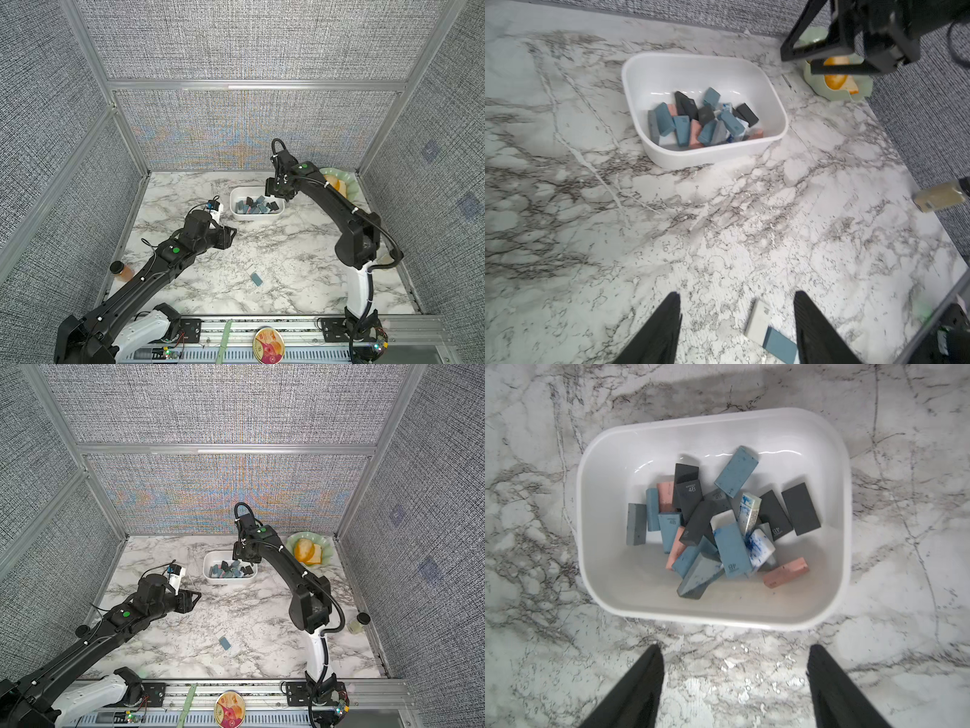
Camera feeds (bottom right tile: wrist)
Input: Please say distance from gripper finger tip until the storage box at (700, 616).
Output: Estimated at 12.4 cm.
